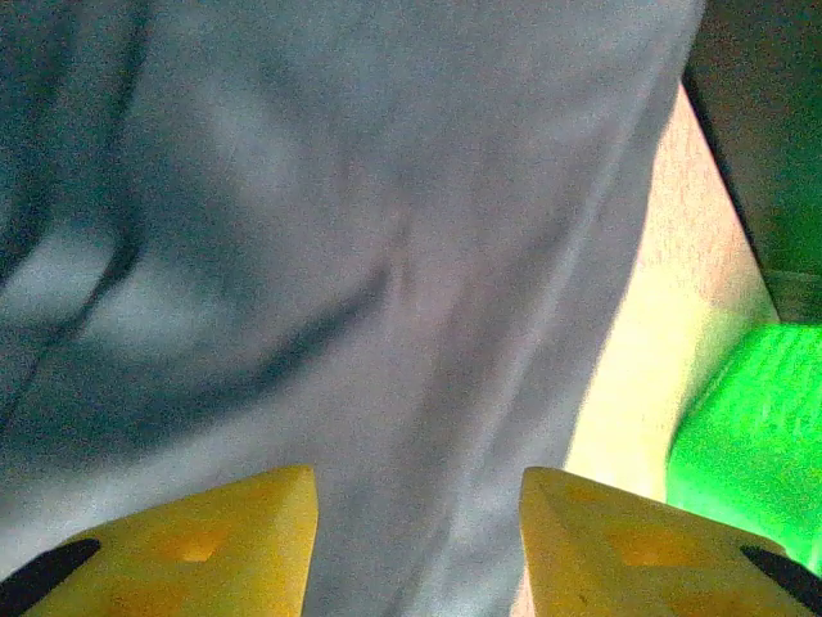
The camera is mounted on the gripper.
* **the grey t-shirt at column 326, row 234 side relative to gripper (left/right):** left
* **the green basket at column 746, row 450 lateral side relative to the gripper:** right
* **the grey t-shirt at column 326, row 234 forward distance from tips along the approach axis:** 5.9 cm
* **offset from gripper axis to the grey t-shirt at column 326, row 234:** 2.5 cm left; 3.0 cm up
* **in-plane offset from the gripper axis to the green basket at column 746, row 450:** 21.7 cm right; 15.9 cm down
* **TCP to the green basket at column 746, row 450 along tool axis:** 18.5 cm
